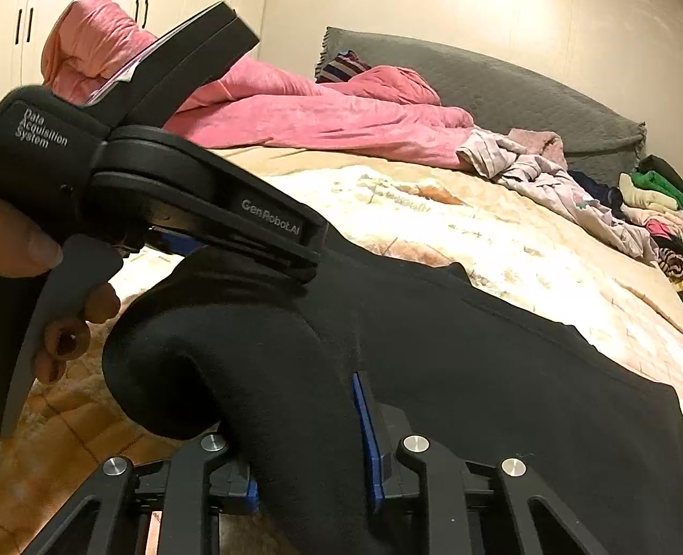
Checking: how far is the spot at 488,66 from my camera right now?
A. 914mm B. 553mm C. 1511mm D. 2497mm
C.
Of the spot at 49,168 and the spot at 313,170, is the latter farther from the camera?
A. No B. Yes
B.
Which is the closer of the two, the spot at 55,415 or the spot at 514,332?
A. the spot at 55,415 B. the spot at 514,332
A.
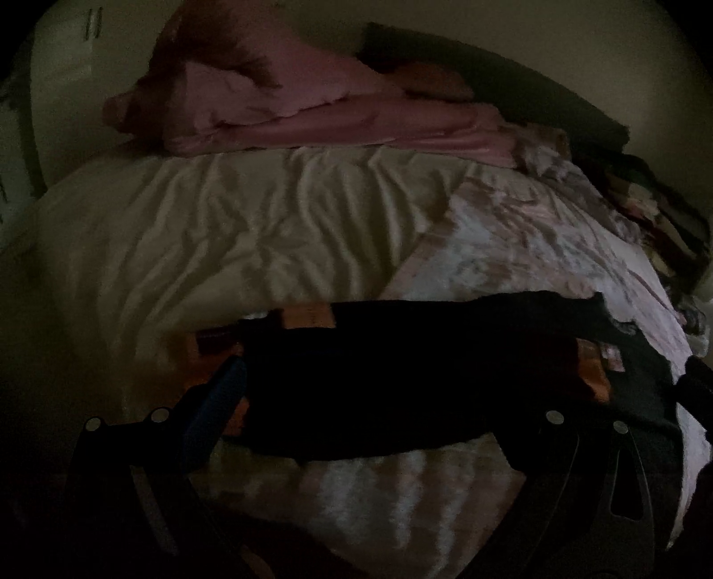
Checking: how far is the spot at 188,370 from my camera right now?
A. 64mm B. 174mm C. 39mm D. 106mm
B.
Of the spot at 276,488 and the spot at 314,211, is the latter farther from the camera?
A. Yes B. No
A.
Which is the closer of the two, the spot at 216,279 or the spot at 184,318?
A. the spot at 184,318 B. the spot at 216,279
A.
